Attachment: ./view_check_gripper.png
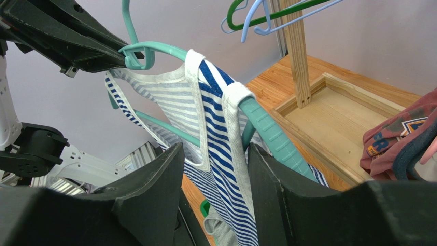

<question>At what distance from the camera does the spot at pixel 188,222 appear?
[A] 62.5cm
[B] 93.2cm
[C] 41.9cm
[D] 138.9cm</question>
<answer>[A]</answer>
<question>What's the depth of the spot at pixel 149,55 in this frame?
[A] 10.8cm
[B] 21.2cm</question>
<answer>[B]</answer>
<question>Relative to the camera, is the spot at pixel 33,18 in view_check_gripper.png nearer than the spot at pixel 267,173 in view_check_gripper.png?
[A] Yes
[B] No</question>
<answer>[B]</answer>
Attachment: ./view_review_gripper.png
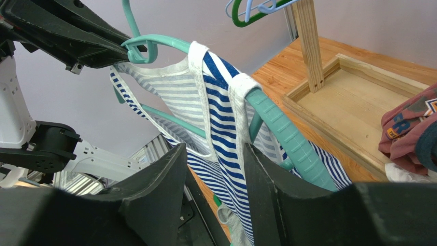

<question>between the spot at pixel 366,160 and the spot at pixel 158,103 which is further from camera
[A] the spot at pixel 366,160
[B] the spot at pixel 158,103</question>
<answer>[B]</answer>
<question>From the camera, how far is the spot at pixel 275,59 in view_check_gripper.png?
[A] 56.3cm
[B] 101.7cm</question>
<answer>[B]</answer>
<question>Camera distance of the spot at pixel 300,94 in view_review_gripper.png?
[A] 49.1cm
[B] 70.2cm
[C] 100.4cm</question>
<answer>[B]</answer>
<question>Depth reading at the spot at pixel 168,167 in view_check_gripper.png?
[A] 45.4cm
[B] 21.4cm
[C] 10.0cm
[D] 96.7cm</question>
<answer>[C]</answer>
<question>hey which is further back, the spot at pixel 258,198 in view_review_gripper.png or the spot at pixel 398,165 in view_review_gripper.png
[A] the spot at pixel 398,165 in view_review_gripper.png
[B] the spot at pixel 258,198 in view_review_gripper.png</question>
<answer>[A]</answer>
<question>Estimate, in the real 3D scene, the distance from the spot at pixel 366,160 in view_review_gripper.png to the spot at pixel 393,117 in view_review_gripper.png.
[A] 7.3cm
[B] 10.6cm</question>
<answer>[B]</answer>
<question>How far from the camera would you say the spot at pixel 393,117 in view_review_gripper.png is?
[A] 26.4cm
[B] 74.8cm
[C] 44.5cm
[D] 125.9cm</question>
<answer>[C]</answer>
